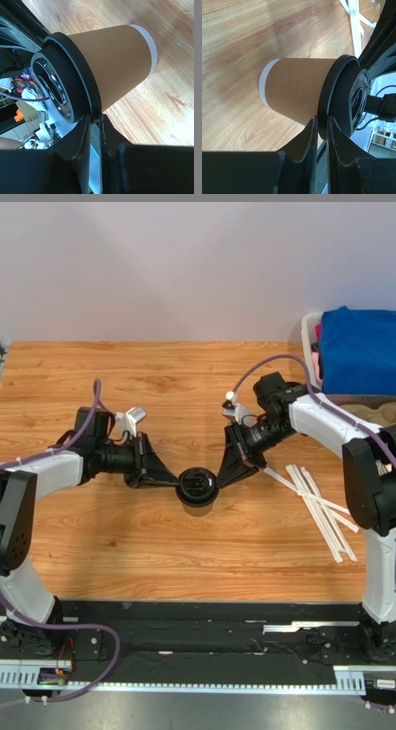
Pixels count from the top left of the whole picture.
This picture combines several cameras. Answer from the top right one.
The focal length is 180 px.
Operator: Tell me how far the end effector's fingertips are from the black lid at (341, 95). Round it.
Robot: About 0.03 m.
